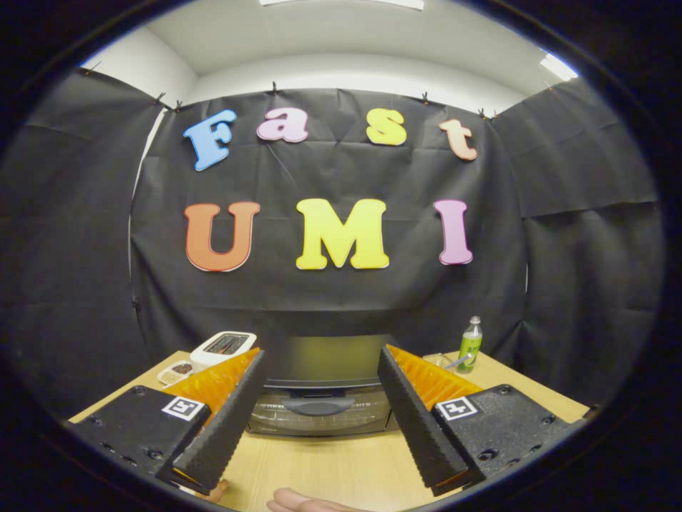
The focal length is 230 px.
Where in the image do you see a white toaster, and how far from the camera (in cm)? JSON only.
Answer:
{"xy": [224, 346], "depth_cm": 45.8}

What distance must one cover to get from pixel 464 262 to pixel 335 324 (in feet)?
1.983

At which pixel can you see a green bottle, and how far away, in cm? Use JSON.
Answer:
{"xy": [471, 345], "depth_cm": 52.7}

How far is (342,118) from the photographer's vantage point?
0.833 metres

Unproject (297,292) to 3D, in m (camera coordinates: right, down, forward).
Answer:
(-0.155, 0.149, 0.805)

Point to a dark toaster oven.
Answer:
[320, 399]

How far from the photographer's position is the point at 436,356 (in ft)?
2.303

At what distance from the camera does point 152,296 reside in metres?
0.665

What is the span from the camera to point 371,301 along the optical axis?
839 mm

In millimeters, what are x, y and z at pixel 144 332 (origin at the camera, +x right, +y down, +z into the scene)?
(-798, 361, 624)

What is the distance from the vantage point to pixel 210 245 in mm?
757

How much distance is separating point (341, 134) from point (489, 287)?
1006 mm

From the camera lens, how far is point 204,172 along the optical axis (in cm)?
76.0

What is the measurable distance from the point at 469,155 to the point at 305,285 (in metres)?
1.018

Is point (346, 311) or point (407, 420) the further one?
point (346, 311)

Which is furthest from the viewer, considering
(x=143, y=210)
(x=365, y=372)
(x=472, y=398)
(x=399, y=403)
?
(x=143, y=210)

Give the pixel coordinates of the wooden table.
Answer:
[328, 466]

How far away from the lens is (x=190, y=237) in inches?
29.18

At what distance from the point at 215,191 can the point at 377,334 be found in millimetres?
892

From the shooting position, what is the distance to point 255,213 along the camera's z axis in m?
0.790

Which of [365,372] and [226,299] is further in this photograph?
[226,299]
